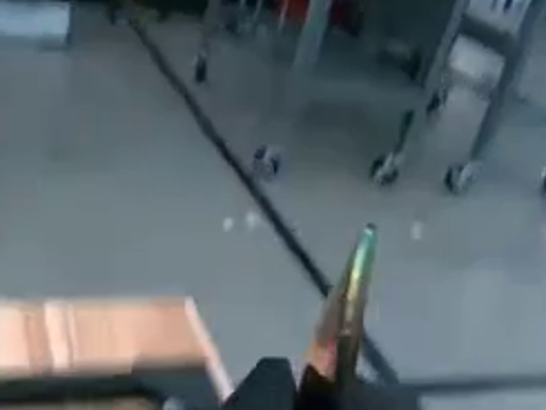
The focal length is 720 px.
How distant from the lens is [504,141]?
13.380 feet

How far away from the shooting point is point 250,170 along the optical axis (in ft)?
9.718

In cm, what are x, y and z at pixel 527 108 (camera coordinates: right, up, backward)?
(113.5, 42.9, -336.7)

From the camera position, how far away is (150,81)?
3.662 metres

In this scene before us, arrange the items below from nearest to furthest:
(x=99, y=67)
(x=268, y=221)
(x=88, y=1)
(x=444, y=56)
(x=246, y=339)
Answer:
(x=246, y=339) → (x=268, y=221) → (x=444, y=56) → (x=99, y=67) → (x=88, y=1)

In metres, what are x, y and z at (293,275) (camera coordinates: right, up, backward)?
(0.060, -0.228, -2.313)

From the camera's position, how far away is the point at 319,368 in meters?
0.099

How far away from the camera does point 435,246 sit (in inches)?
108.51

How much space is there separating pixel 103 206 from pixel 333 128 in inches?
61.27

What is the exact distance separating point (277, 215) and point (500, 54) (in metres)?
1.234

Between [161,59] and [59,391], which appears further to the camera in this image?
[161,59]

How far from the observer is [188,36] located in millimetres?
4486

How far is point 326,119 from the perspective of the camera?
3727mm

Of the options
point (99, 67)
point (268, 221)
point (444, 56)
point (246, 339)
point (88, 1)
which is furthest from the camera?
point (88, 1)

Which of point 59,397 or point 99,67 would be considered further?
point 99,67

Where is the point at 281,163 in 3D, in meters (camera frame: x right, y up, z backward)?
(0.031, 0.169, -3.100)

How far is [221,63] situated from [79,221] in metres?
2.125

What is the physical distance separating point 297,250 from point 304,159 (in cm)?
81.1

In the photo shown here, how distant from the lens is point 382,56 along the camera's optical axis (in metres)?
3.483

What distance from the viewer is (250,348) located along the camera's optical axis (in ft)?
6.328

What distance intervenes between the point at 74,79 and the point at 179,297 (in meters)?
1.774

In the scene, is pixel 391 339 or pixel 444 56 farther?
pixel 444 56

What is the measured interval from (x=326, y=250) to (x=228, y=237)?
1.143 feet
